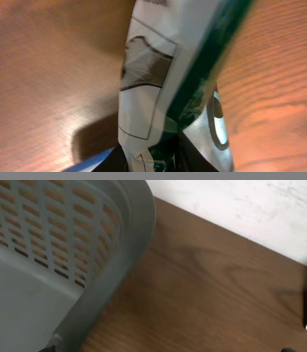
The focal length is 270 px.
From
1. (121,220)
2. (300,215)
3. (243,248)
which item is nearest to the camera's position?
(121,220)

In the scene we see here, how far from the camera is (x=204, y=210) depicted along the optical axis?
0.58 metres

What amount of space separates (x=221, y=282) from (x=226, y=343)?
12.0cm

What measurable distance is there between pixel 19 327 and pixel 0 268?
0.336 feet

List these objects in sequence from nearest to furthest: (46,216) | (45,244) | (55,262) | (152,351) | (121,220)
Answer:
(121,220)
(46,216)
(45,244)
(55,262)
(152,351)

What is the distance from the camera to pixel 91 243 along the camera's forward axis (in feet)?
1.06

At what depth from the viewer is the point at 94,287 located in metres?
0.17

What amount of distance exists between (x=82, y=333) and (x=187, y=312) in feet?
1.11

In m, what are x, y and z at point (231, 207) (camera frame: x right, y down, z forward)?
(0.162, -0.120, 0.548)

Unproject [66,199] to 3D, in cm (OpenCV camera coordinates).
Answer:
(-9.0, -6.9, 28.4)

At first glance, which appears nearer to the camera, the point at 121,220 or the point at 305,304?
the point at 121,220

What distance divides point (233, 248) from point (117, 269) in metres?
0.43

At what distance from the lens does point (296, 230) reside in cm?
52.8

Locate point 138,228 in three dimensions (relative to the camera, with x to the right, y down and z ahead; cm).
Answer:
(-1.1, -2.9, 20.5)

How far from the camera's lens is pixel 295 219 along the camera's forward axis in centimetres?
50.8

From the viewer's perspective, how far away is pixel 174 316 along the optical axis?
0.47 meters

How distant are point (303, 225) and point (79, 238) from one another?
1.399 ft

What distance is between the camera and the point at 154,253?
0.53 metres

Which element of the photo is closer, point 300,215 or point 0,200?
point 0,200

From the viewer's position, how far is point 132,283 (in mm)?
487

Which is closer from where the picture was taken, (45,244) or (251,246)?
(45,244)

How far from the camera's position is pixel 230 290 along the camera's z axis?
518mm

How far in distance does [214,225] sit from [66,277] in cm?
33.3
